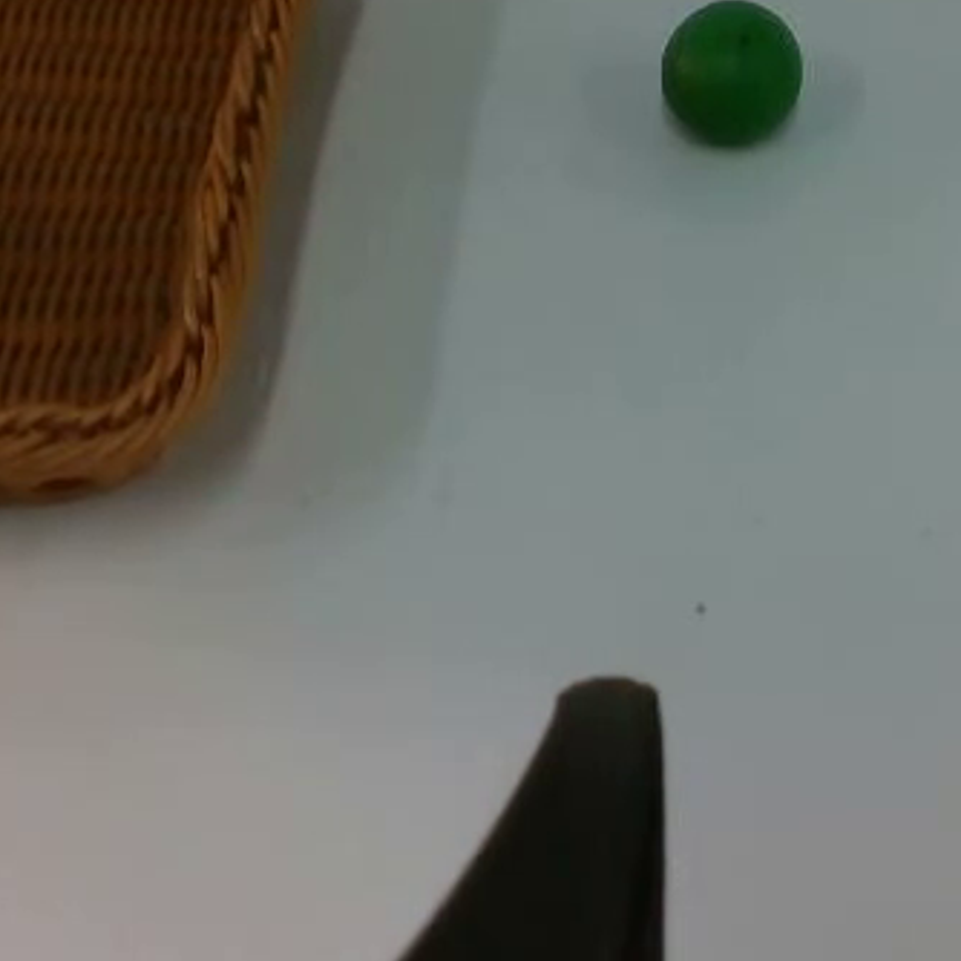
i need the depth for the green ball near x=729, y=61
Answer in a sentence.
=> The camera is separated from the green ball near x=729, y=61 by 53.0 centimetres.
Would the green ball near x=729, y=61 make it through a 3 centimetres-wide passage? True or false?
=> false
